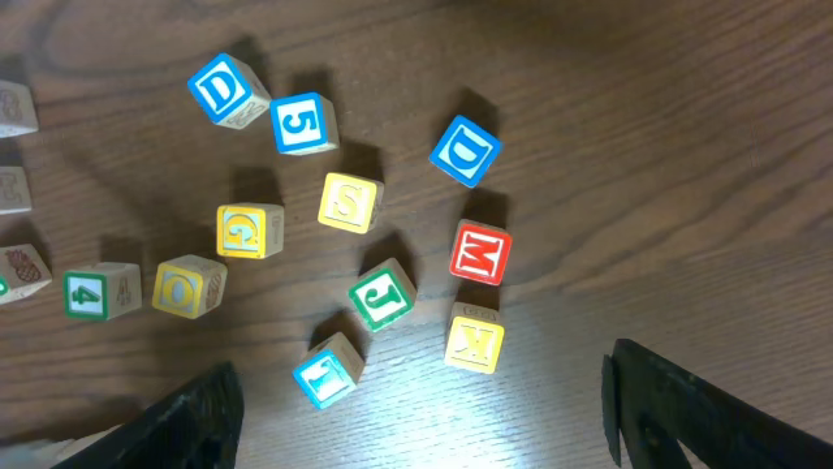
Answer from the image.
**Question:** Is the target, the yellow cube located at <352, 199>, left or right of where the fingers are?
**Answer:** left

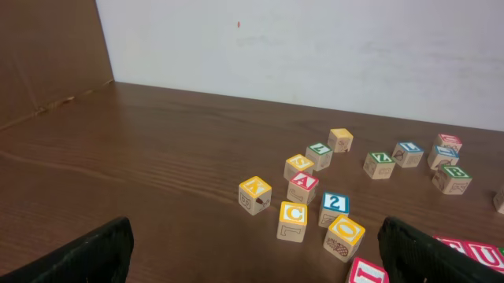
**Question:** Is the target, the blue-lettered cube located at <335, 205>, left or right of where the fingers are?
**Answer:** right

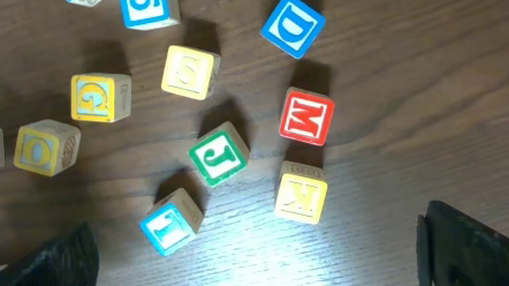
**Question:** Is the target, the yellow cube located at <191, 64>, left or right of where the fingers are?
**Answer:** left

